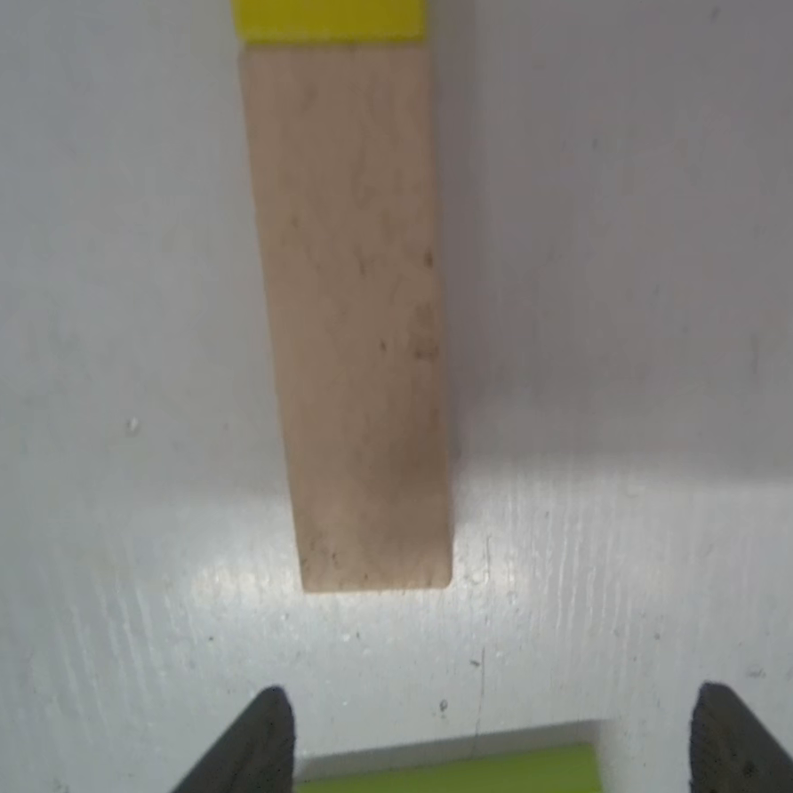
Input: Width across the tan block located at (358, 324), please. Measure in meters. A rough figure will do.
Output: Approx. 0.03 m.
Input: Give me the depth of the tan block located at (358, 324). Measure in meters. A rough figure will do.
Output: Approx. 0.10 m.
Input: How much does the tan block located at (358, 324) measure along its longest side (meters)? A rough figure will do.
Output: Approx. 0.09 m.
